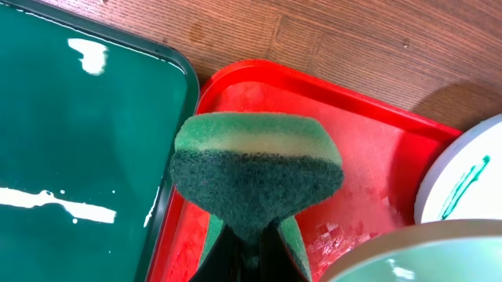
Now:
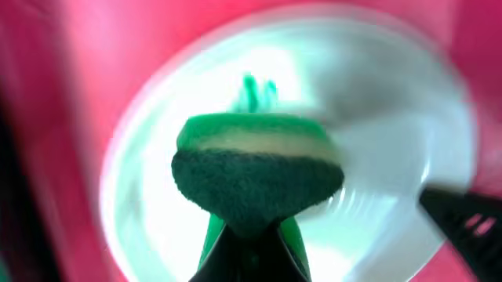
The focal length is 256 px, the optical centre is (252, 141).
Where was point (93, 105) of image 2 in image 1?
hidden
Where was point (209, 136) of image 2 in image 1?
moved
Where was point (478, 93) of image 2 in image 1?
[399, 207]
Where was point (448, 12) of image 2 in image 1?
[388, 165]
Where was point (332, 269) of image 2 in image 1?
out of view
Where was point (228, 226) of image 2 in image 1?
on the gripper
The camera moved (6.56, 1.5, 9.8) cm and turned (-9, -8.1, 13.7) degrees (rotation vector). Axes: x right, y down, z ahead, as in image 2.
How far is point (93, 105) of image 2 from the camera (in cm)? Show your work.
Same point in image 1: hidden, so can't triangulate
Depth ≈ 11.6 cm
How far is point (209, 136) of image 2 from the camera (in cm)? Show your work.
Same point in image 1: it moved, so can't triangulate
Depth ≈ 8.5 cm
